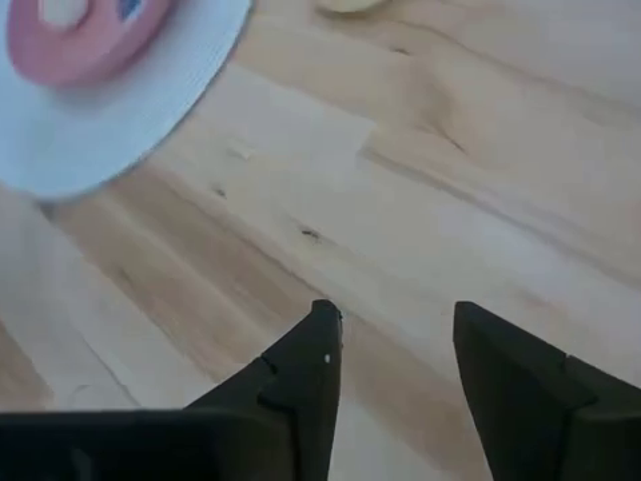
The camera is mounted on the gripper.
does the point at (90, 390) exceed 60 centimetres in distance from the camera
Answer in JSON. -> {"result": false}
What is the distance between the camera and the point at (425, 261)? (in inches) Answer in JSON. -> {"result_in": 8.4}
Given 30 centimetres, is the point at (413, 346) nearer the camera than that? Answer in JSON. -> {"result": true}
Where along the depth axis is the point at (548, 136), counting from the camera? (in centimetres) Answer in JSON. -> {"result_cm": 19.8}
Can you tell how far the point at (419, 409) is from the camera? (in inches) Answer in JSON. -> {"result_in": 7.7}
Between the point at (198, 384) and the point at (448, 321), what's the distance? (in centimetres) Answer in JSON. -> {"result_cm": 15.1}
